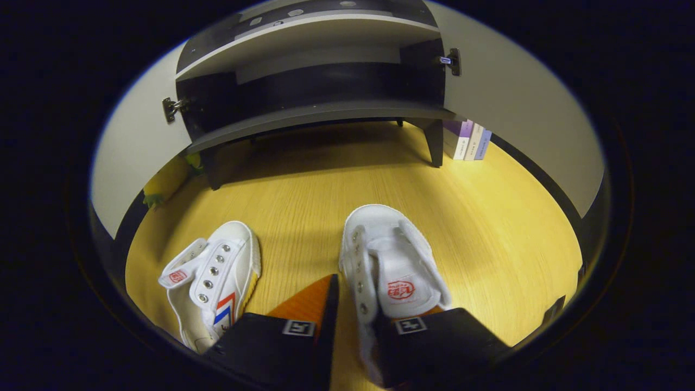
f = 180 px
the shoe cabinet at column 326, row 111 distance from viewpoint: 20.7cm
larger camera distance the surface at column 402, row 198 or the surface at column 339, row 165: the surface at column 339, row 165
sensor-to-wooden floor at column 489, row 228 distance: 18.2cm
